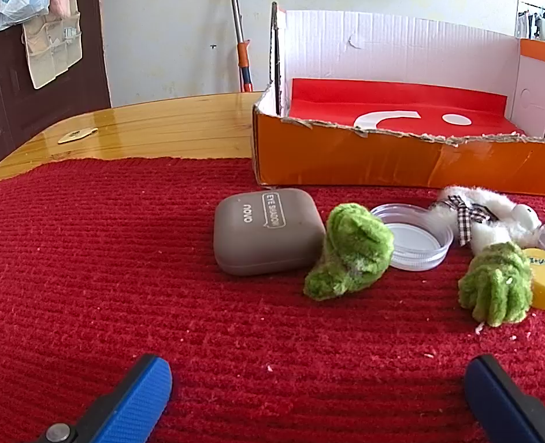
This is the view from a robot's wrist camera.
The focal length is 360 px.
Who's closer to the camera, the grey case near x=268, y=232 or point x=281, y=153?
The grey case near x=268, y=232
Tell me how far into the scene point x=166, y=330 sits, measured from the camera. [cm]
13.2 centimetres
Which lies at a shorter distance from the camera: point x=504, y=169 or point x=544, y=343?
Point x=544, y=343
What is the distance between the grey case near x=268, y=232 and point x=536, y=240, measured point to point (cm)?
13.3 centimetres
